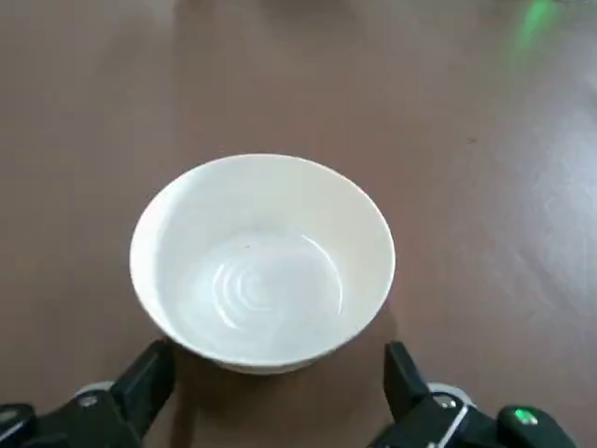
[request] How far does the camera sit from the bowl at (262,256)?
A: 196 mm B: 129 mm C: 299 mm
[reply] A
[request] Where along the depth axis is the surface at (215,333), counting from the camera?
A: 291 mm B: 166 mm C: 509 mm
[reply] B
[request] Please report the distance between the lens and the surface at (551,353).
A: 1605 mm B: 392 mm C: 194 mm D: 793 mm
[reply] C
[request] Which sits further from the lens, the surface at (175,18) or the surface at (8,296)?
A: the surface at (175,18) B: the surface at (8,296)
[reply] A
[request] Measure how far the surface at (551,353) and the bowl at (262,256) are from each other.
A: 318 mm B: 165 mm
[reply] B
